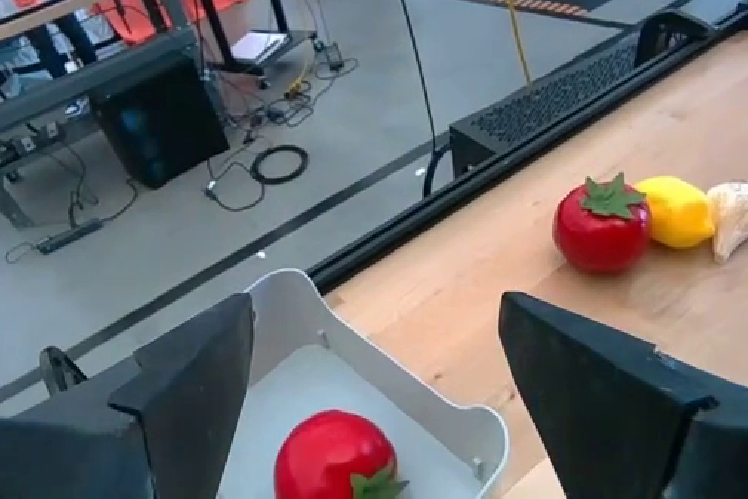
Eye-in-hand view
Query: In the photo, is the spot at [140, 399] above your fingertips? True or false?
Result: False.
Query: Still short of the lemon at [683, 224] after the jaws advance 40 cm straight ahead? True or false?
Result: False.
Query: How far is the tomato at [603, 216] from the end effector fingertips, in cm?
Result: 30.0 cm.
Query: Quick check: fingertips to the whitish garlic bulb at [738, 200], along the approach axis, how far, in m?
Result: 0.248 m.
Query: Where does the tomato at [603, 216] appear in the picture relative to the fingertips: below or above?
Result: Above.
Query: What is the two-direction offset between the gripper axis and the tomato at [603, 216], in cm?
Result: Right 18.5 cm / down 4.7 cm.
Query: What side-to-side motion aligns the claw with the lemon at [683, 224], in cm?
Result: Right 25.3 cm.
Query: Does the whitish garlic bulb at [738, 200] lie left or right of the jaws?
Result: Right.
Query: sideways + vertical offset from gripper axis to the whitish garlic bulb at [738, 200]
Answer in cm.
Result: Right 29.5 cm / down 4.0 cm.
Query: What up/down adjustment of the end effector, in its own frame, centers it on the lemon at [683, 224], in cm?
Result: Down 5.6 cm.
